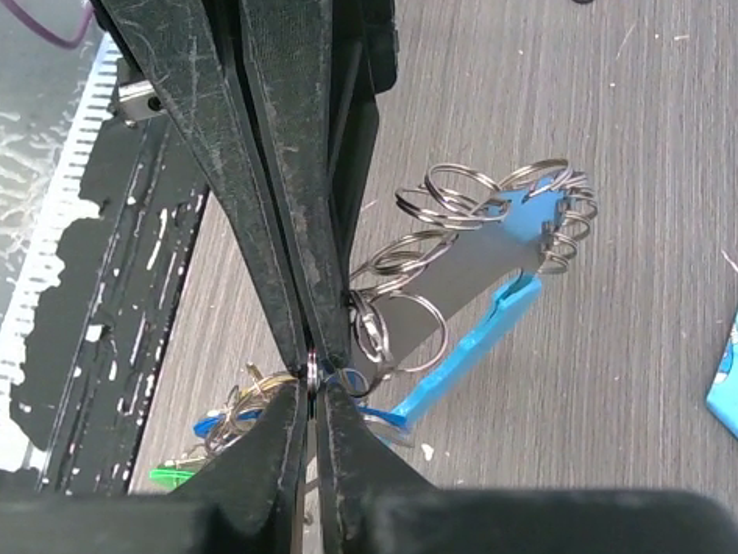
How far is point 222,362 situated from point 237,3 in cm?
32.7

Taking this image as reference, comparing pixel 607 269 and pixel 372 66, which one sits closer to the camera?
pixel 372 66

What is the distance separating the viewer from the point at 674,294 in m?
0.425

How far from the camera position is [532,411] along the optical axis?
0.401 meters

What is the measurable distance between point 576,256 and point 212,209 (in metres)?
0.266

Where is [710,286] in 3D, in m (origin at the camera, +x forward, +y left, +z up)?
(0.426, -0.227, -0.007)

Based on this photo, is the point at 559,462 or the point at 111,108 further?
the point at 111,108

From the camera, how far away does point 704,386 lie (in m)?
0.402

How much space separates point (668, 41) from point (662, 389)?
0.272 metres

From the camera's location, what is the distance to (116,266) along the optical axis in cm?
44.9

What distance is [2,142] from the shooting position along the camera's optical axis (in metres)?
0.492

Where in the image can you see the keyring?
[454, 198]

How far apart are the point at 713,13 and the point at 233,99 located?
51.1 centimetres

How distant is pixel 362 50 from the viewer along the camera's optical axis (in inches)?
6.19

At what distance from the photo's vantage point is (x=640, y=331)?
1.367 feet

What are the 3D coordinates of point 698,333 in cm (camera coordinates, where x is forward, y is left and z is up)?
(41.5, -21.5, -3.7)

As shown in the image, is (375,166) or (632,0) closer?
(375,166)

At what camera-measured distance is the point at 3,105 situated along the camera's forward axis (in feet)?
1.660
